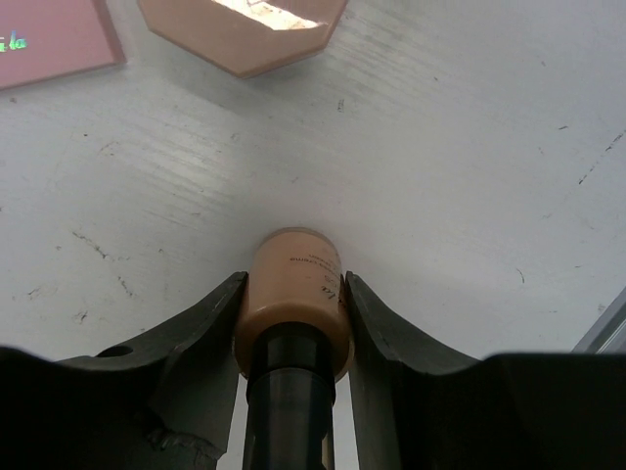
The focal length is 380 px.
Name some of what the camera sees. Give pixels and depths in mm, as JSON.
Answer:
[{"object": "small brown bottle", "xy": [293, 257], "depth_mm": 133}]

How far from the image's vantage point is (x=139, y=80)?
5.20 inches

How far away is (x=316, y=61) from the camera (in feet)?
0.438

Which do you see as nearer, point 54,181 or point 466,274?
point 54,181

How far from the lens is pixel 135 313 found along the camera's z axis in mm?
169

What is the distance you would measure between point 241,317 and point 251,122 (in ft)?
0.234

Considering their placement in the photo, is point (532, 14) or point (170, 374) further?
point (532, 14)

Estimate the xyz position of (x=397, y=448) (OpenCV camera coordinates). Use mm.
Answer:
(15, 37, 67)

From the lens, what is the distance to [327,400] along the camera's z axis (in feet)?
0.313

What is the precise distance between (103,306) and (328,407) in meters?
0.121

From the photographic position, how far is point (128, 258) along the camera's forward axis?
159mm

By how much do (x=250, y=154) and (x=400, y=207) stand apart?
0.064 meters

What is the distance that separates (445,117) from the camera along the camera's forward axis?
0.144 meters

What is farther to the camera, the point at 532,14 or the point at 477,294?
the point at 477,294

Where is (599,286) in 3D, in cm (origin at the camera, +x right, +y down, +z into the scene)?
(13.7, 2.2, 18.1)

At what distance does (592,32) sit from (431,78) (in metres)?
0.059

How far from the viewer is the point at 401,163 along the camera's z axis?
150mm

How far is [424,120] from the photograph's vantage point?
14.4 centimetres
